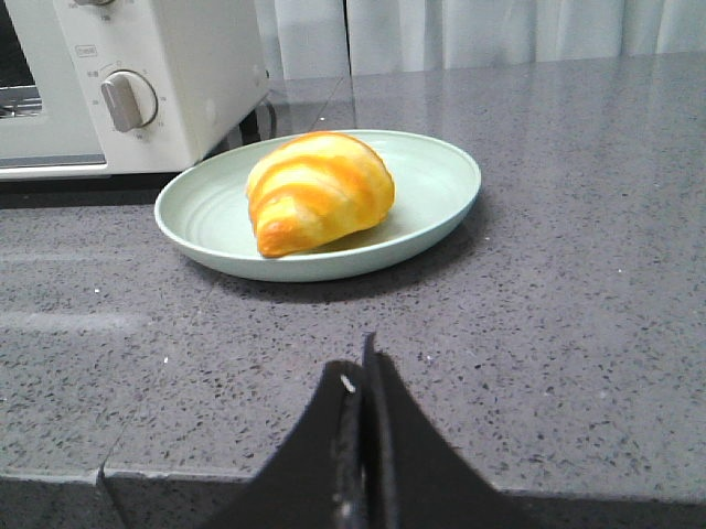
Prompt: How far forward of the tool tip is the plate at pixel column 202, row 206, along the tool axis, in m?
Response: 0.25

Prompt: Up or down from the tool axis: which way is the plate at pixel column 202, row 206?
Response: down

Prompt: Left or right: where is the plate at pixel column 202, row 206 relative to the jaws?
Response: left

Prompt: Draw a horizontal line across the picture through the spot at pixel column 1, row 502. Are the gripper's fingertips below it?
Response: no

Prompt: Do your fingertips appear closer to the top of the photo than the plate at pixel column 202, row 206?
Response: no

